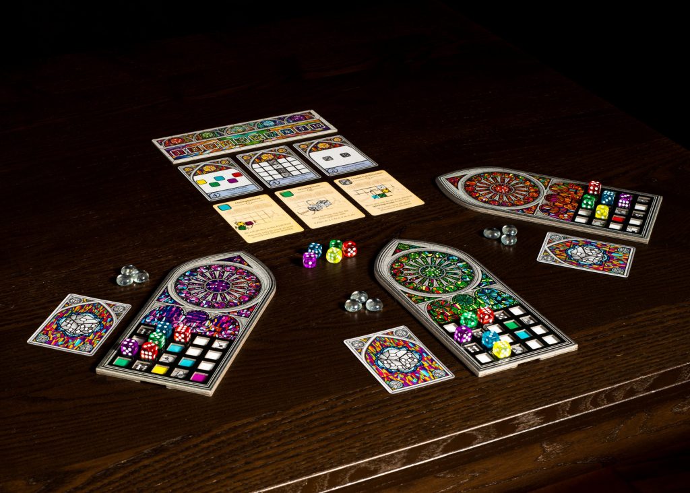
- width (the card with diagram at x=398, y=359): 2.2 in
- the card with diagram at x=398, y=359 tip-to-tip length: 3.9 in
- the card with diagram at x=398, y=359 depth (from camera): 46.5 in
